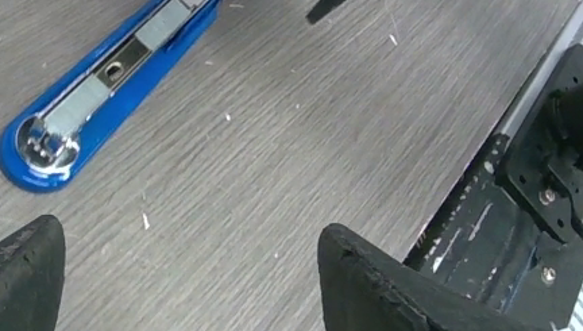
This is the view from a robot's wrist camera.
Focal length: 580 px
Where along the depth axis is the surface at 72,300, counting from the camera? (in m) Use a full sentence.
In camera coordinates, the surface at 72,300 has a depth of 0.236 m.
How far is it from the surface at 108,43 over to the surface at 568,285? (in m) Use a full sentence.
Measured point to point, the surface at 108,43 and the surface at 568,285 are 0.338 m apart.
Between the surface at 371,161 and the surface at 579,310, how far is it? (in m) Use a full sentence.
The real-world distance between the surface at 579,310 and the surface at 371,161 is approximately 0.180 m.
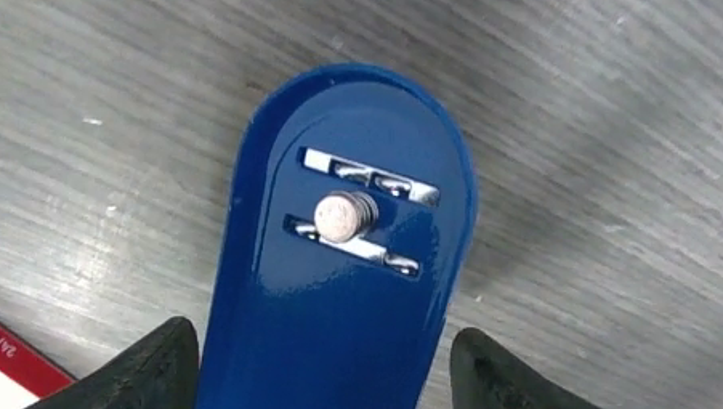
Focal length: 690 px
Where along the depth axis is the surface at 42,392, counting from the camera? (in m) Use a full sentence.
In camera coordinates, the surface at 42,392 has a depth of 0.175 m.
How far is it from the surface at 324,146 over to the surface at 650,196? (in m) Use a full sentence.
Measured point to point, the surface at 324,146 and the surface at 650,196 are 0.068 m apart.
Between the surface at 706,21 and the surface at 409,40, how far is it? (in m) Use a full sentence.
The real-world distance between the surface at 409,40 and the surface at 706,21 is approximately 0.047 m.
